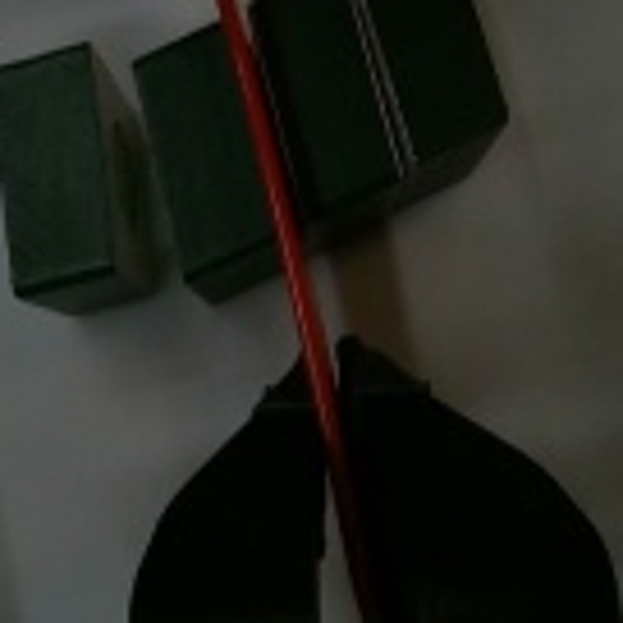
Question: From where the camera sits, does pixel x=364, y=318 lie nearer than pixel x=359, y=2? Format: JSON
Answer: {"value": false}

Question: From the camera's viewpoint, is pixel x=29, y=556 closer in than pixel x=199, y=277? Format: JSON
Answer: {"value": false}

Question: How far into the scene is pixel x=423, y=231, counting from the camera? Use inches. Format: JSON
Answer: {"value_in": 7.1}

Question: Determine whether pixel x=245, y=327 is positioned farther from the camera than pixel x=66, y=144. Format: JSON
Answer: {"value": true}

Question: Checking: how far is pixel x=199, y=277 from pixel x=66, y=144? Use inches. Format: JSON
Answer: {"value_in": 1.4}

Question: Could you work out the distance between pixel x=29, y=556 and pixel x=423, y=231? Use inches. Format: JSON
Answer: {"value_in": 4.6}

